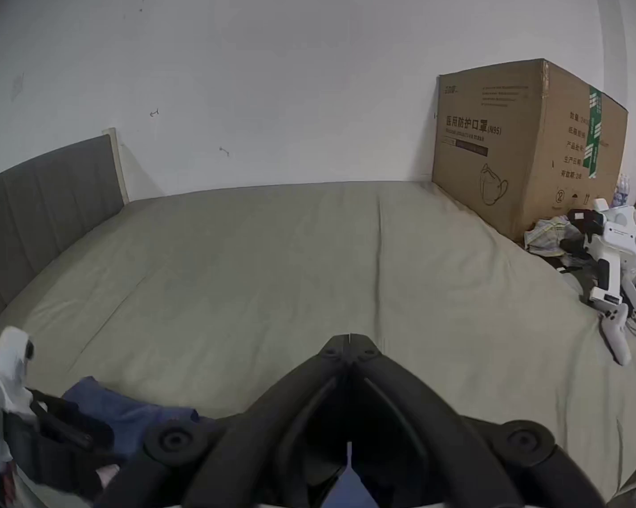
At what distance from the camera does the point at (464, 177) appear (cm)? Reply in plain English.
The estimated depth of the point at (464, 177) from the camera is 76.5 cm.
Tell me if the point at (279, 32) is nearer to the camera than 200 cm.
yes
Can you tell how far the point at (188, 408) is from the camera (cm)? Reply in plain English.
From the viewpoint of this photo, the point at (188, 408) is 24.2 cm away.
Compare the point at (341, 123) with the point at (415, 209): which one is closer to the camera? Reply in plain English.
Between the point at (415, 209) and the point at (341, 123), the nearer to the camera turns out to be the point at (415, 209).
Identify whichever of the point at (215, 144) and the point at (435, 405) lies farther from the camera. Reply in plain English.
Of the point at (215, 144) and the point at (435, 405), the camera is farther from the point at (215, 144).
What is the direct line distance between the point at (415, 209) and the point at (279, 32) (cm)? Reply in plain English.
The real-world distance between the point at (415, 209) and the point at (279, 32) is approximately 85.7 cm.
Calculate the distance from the point at (215, 144) to the point at (464, 177). Give it in cm. Reply in plain English.
The actual distance between the point at (215, 144) and the point at (464, 177) is close to 100.3 cm.
